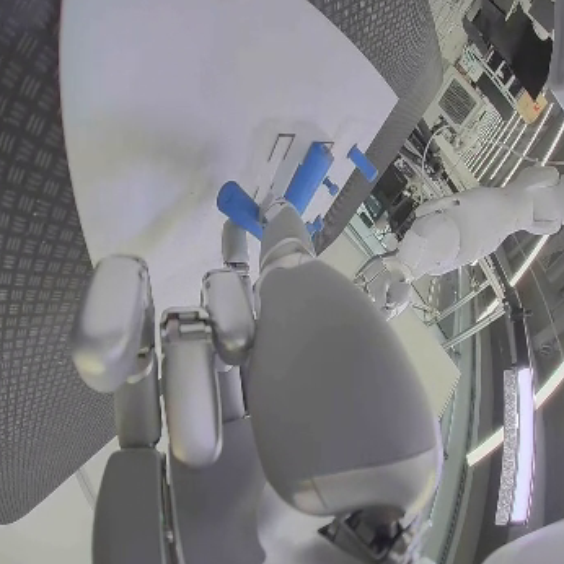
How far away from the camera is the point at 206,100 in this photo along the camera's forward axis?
0.09 meters

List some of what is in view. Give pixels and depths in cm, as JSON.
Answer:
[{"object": "longer blue block", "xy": [307, 175], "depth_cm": 17.4}]

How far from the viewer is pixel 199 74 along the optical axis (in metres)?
0.08

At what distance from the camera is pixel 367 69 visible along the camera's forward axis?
0.549 ft

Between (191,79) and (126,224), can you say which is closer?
(191,79)

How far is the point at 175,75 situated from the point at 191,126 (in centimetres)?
2.5

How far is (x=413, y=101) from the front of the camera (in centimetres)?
35.4

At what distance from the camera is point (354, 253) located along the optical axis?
1.27m

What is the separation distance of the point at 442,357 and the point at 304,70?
4.701 feet

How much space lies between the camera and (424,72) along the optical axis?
0.28 metres

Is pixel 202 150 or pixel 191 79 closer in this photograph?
pixel 191 79

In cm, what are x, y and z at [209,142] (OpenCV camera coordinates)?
(-4.1, -6.2, 11.0)

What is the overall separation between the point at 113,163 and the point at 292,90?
114 millimetres

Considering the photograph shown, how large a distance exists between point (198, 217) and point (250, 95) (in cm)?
7.4

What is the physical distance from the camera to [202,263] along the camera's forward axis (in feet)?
0.63

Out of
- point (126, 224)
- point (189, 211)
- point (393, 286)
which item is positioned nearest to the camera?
point (126, 224)

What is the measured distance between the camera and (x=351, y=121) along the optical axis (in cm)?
21.9

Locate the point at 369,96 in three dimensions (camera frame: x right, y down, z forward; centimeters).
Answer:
(10.1, -17.2, 20.9)
